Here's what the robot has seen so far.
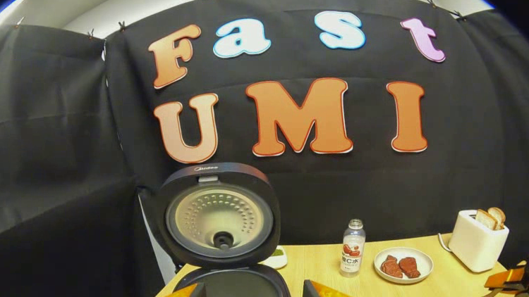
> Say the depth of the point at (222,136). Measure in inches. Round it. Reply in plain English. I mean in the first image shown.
Roughly 35 inches from the viewpoint.
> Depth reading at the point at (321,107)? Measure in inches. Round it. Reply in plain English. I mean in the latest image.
The point at (321,107) sits about 30 inches away.
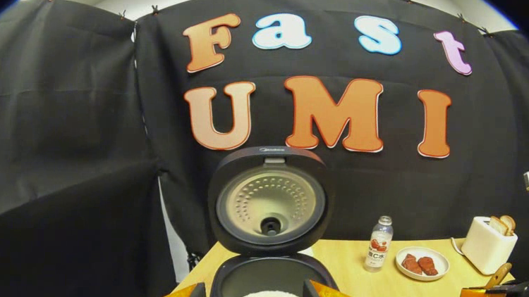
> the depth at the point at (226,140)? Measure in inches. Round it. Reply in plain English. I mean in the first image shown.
About 35 inches.
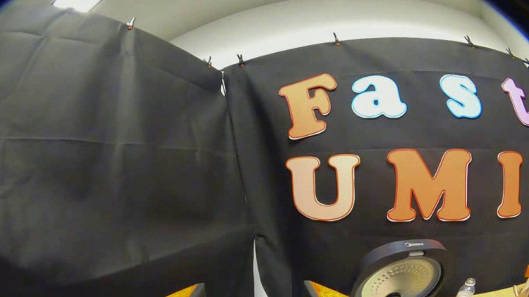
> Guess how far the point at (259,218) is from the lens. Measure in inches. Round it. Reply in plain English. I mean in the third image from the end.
16 inches, roughly.
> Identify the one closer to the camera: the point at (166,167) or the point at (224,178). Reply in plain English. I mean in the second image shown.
Going with the point at (224,178).
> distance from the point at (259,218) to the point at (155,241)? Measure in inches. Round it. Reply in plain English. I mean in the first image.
approx 39 inches
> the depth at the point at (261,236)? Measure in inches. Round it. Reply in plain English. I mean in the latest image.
Close to 42 inches.
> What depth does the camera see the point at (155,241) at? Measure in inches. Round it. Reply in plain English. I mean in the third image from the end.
42 inches, roughly.
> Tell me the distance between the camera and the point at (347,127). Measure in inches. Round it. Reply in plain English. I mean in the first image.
Depth: 29 inches.
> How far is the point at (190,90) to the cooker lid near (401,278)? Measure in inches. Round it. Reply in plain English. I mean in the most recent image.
Approximately 43 inches.
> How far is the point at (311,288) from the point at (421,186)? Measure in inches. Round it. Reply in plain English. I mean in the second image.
Around 31 inches, point to point.
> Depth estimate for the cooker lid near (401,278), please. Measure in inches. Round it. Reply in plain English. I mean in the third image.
About 13 inches.
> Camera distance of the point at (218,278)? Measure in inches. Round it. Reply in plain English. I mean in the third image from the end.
Approximately 16 inches.
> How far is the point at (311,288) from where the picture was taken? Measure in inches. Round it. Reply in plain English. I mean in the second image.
4 inches or so.
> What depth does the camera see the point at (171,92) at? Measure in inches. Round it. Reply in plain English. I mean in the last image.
It's about 33 inches away.
